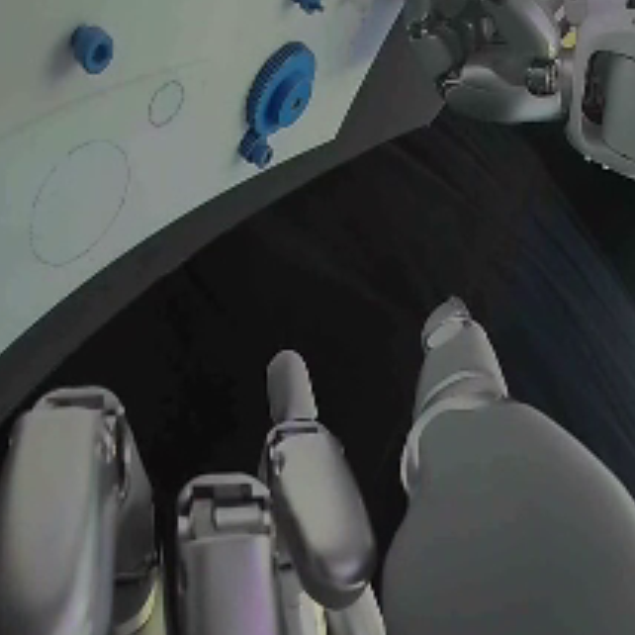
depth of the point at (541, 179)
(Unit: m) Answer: 1.969 m.
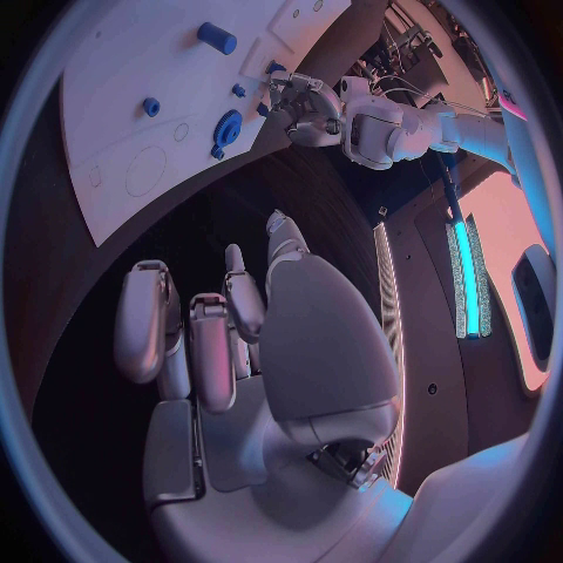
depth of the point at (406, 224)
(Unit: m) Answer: 1.665 m.
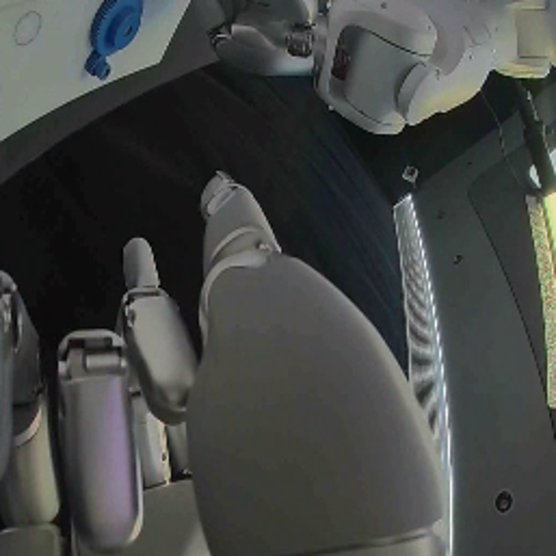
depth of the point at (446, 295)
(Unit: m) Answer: 1.682 m.
